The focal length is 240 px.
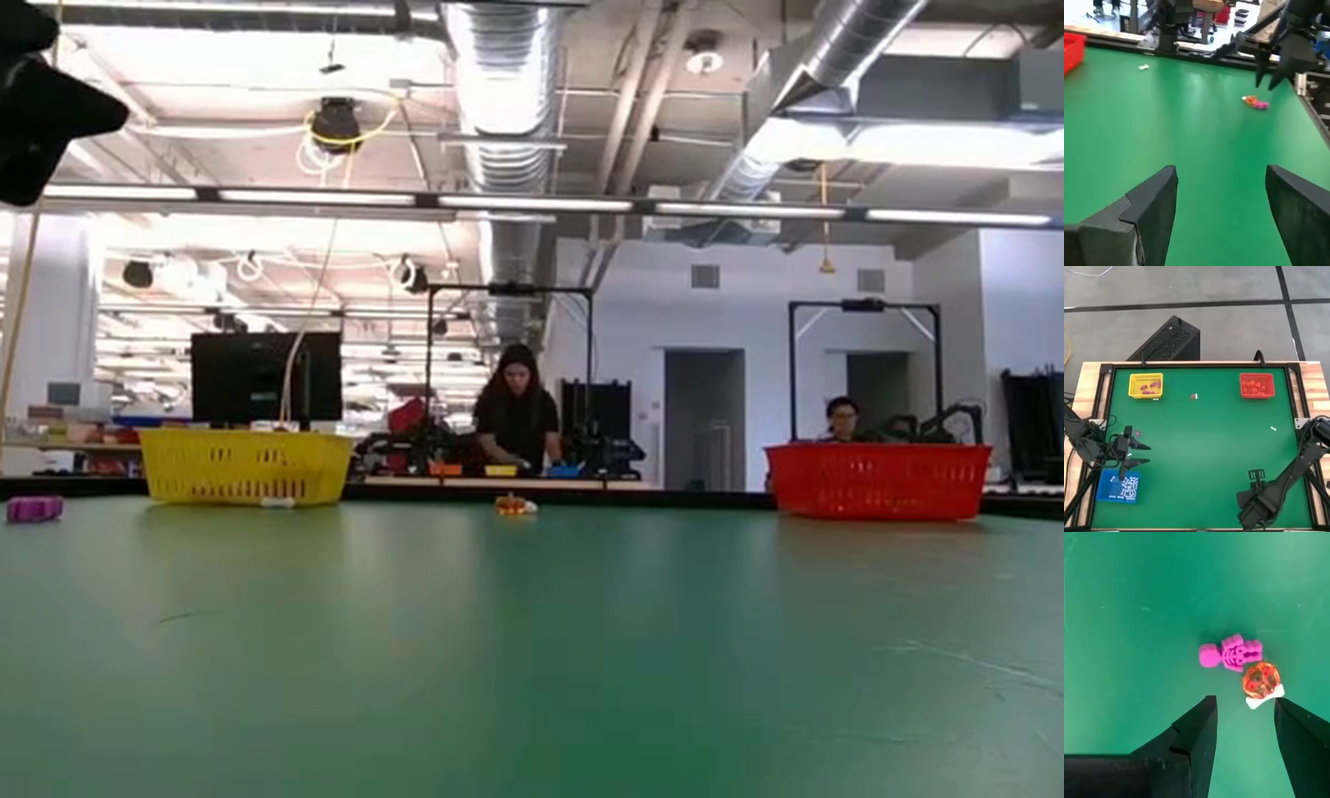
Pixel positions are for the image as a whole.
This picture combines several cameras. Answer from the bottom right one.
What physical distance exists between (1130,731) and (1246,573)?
0.113m

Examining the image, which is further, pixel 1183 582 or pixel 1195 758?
pixel 1183 582

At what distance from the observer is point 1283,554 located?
0.108m

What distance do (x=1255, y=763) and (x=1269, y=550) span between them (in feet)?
0.447

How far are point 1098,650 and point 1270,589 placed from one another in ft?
0.305

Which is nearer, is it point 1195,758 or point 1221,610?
point 1195,758

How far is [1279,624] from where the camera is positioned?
122 mm

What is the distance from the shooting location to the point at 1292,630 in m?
0.124

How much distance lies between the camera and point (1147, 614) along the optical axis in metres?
0.122

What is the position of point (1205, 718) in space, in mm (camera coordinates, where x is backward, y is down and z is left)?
(-81, 18, -3)

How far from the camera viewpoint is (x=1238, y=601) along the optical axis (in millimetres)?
118

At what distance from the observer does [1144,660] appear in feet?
0.434

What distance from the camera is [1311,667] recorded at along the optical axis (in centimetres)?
13.3

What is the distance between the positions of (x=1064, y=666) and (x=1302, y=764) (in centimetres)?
12.4

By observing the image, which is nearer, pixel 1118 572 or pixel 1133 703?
pixel 1118 572

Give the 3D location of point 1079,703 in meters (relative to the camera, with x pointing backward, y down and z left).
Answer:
(-0.144, 0.022, 0.066)

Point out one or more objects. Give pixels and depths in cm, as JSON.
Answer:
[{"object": "white bone", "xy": [1264, 698], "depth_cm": 12.3}, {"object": "orange pumpkin", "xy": [1260, 678], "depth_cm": 12.1}, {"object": "pink skeleton", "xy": [1229, 653], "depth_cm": 12.3}]

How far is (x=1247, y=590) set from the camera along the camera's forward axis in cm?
11.5
